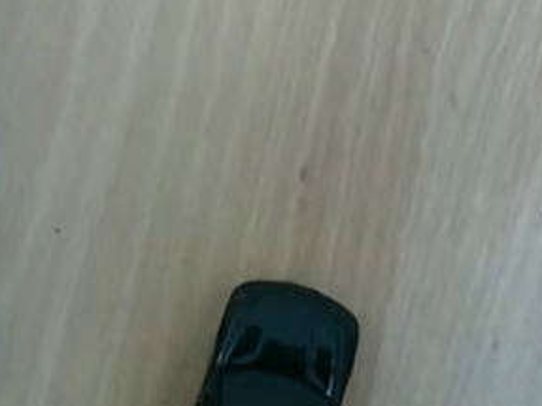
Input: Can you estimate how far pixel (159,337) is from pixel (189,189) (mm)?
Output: About 32 mm.
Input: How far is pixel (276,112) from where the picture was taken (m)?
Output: 0.158 m from the camera.
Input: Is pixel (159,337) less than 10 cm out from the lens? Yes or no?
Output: no
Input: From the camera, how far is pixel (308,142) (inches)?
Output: 6.2 in from the camera.
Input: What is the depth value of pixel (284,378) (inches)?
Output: It's about 5.2 in away.
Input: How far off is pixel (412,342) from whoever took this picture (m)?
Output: I'd say 0.152 m.
